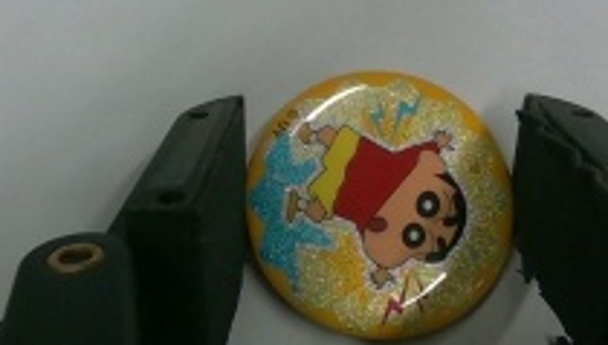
how far away is the round yellow glitter badge at (x=377, y=204) from the camera in this shot
Reply in plain English. Answer: By my estimate, the round yellow glitter badge at (x=377, y=204) is 9.1 centimetres from the camera.
Which is the far one, the point at (x=490, y=184) or the point at (x=88, y=131)? Reply in plain English. Answer: Between the point at (x=88, y=131) and the point at (x=490, y=184), the one that lies farther from the camera is the point at (x=88, y=131).
Need depth of the point at (x=360, y=129) from the camera. Reply in plain English. Answer: The camera is separated from the point at (x=360, y=129) by 9.4 centimetres.
How far does the camera sit from the point at (x=259, y=337)? Reply in plain English. Answer: The range from the camera to the point at (x=259, y=337) is 10.3 centimetres.
Work out how far the point at (x=586, y=18) is from the camera's viewpoint. Reply in plain English. Answer: The z-distance from the camera to the point at (x=586, y=18) is 11.5 centimetres.
How much farther from the camera is the point at (x=108, y=184) than the point at (x=374, y=256)? Reply in plain English. Answer: Behind the point at (x=374, y=256), at a greater camera distance, sits the point at (x=108, y=184), by 2.0 centimetres.
